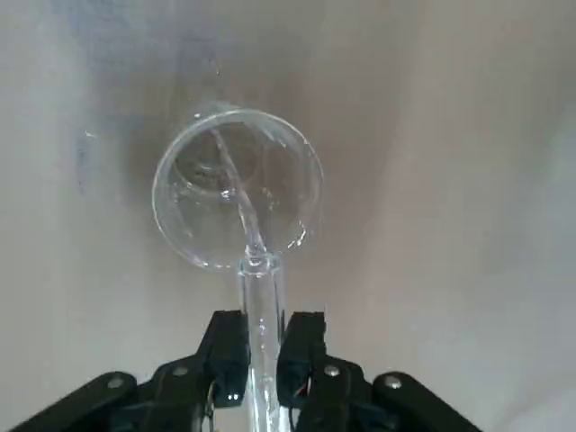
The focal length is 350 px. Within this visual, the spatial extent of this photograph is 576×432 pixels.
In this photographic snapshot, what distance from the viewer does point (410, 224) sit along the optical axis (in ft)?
1.017

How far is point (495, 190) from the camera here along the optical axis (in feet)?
1.065

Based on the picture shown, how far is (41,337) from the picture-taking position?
252 mm

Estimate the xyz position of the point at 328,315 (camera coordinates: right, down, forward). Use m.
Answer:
(0.034, 0.089, 0.322)

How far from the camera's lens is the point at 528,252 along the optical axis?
36.9cm

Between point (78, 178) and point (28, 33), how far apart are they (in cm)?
8.2

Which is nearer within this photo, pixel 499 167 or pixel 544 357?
pixel 499 167

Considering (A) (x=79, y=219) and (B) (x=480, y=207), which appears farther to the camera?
(B) (x=480, y=207)

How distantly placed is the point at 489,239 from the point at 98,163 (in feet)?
1.144

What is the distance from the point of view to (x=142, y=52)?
205 mm

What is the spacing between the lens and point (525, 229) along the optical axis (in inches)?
13.96

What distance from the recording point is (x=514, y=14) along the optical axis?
0.264 meters

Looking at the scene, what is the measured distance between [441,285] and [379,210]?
121 mm

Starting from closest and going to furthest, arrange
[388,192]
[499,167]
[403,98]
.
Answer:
1. [403,98]
2. [388,192]
3. [499,167]

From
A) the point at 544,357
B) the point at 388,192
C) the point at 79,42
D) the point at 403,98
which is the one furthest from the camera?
the point at 544,357

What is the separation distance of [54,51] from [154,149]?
73mm

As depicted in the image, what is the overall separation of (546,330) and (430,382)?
165 mm

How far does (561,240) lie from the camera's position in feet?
1.237

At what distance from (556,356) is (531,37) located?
1.336 feet

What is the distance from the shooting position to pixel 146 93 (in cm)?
21.3

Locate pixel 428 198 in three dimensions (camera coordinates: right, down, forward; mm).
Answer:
(121, -19, 305)

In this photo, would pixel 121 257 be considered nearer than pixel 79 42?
No

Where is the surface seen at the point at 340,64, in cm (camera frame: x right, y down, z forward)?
(3.5, -10.8, 24.0)
